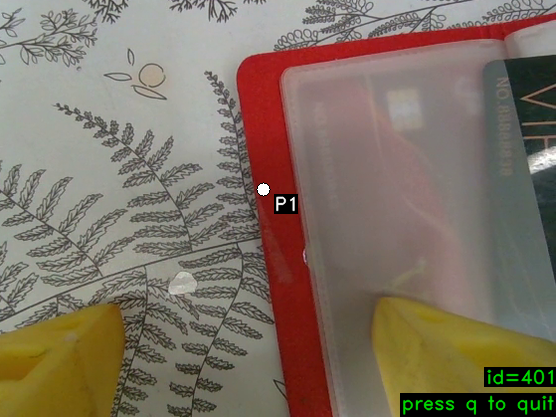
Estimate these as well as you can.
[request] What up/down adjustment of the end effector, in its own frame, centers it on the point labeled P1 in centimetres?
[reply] 2.4 cm up.
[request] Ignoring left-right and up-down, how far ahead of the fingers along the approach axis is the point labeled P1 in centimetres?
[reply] ~2.2 cm.
